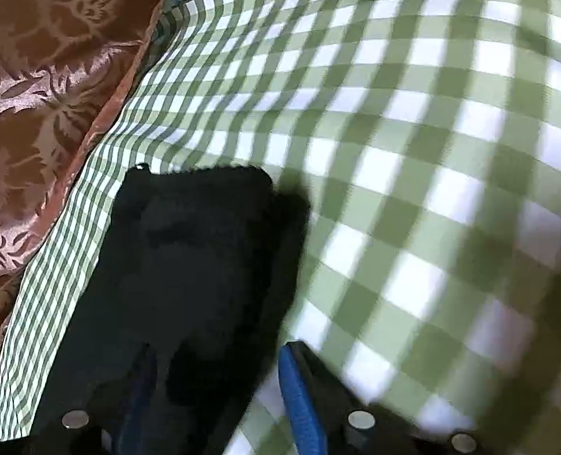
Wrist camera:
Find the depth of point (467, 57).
Around 10.3 cm.

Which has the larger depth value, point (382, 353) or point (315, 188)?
Point (315, 188).

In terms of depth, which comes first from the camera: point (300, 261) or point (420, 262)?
Point (420, 262).

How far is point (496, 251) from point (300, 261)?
Around 6.7 cm.

